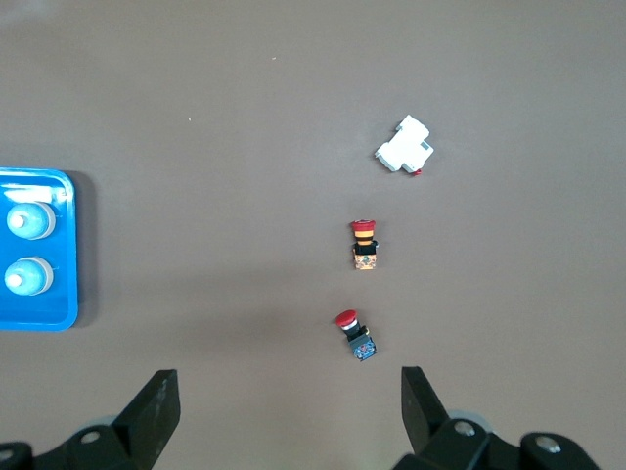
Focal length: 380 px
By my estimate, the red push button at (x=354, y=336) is 24 inches from the camera.
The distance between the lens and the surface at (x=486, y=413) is 26 inches.
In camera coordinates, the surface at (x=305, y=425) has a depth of 26 inches.
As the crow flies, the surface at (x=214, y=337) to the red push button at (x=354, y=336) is 9 inches.
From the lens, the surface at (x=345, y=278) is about 25 inches away.
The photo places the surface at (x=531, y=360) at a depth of 25 inches.
